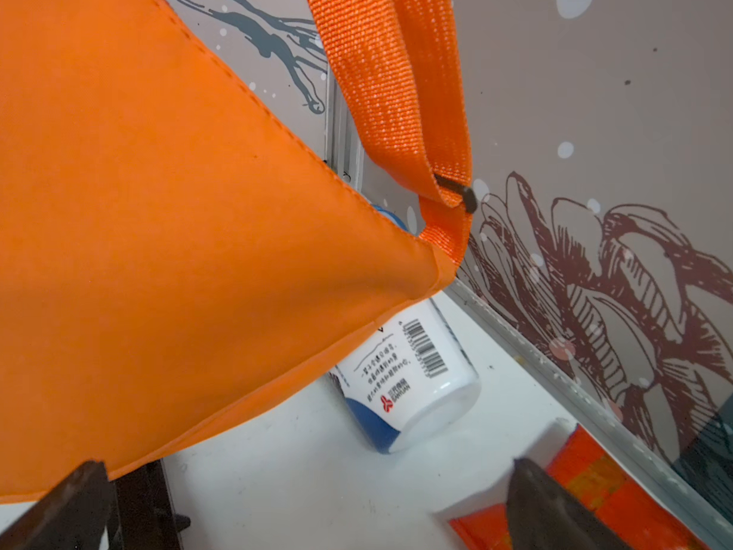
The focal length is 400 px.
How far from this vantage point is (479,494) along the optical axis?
220mm

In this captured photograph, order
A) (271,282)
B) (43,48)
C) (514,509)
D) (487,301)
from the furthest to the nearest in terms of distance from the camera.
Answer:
(487,301) → (271,282) → (514,509) → (43,48)

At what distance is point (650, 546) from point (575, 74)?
0.228 meters

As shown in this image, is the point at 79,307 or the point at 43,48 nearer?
the point at 43,48

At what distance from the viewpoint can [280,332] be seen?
5.94 inches

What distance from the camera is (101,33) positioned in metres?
0.082

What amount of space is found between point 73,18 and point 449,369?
18.2cm

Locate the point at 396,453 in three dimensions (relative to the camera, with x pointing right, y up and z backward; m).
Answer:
(0.014, -0.090, -0.229)

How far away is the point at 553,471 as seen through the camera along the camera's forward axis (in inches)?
8.33

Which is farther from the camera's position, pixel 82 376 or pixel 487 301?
pixel 487 301

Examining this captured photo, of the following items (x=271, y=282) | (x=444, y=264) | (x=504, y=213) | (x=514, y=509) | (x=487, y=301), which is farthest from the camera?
(x=487, y=301)

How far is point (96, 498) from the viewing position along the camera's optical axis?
0.085 meters

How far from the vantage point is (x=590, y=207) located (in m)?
0.281

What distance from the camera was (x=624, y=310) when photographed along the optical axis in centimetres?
28.7

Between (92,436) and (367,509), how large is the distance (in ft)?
0.431

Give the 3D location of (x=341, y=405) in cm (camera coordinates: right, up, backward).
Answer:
(-1.7, -7.2, -24.6)

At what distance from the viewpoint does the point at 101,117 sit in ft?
0.284

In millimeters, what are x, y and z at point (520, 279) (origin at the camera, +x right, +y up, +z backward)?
(123, -2, -355)

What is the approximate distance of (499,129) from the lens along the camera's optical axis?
0.320m

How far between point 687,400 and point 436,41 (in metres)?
0.256

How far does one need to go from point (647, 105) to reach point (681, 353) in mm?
134

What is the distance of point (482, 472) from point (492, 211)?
0.652ft

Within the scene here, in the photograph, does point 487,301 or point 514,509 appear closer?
point 514,509
